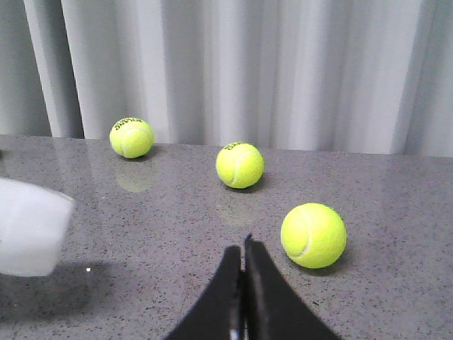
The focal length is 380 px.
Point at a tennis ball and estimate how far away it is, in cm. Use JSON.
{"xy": [313, 228], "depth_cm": 37.4}
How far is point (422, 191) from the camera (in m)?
0.558
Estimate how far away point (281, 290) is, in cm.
8.6
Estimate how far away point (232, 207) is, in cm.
50.8
